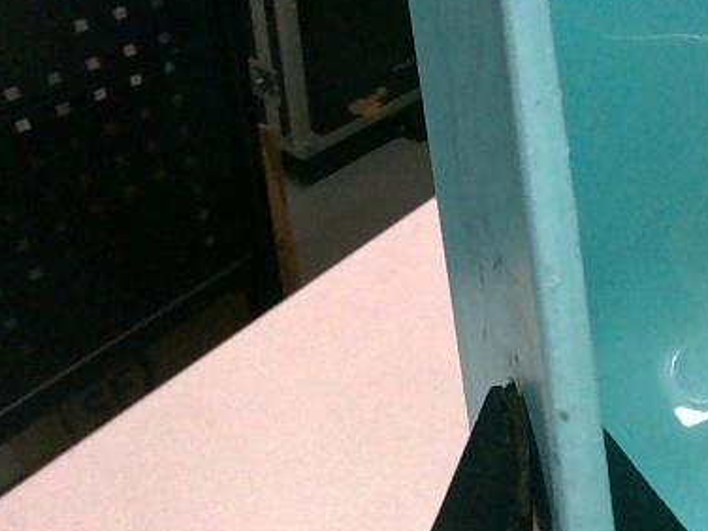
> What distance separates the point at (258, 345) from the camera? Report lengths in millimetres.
roughly 572mm
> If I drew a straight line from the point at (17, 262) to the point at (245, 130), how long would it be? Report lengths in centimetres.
roughly 26.4cm
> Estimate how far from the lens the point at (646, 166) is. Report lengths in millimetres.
roughly 162mm
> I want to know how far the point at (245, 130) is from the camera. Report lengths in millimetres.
roughly 864mm
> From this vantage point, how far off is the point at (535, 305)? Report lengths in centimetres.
roughly 6.5cm
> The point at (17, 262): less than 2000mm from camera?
yes
